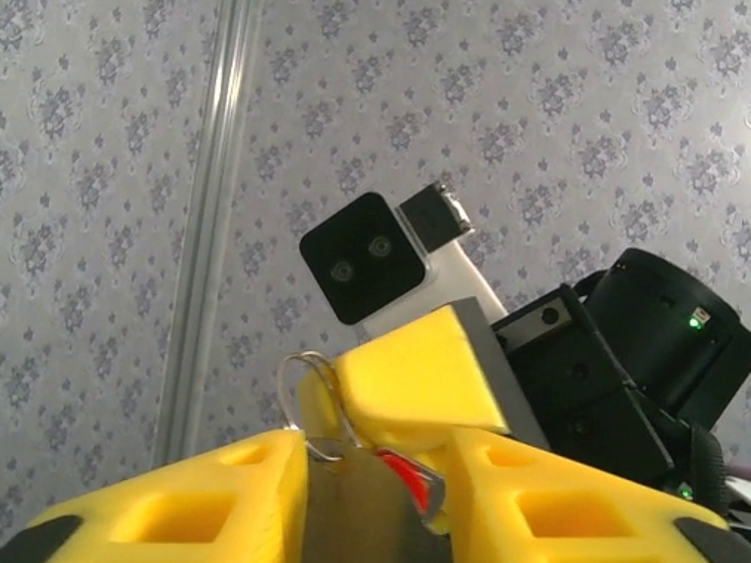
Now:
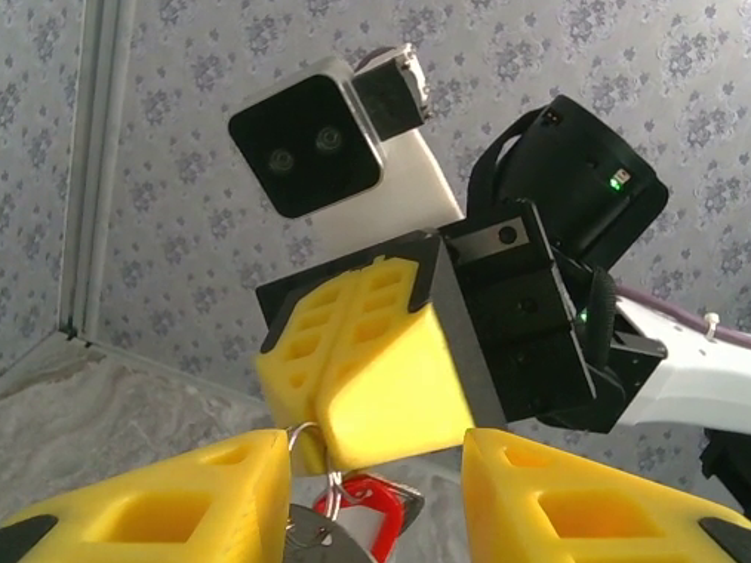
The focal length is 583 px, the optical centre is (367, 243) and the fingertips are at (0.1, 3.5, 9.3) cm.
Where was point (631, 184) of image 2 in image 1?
[714, 326]
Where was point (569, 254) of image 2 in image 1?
[658, 403]
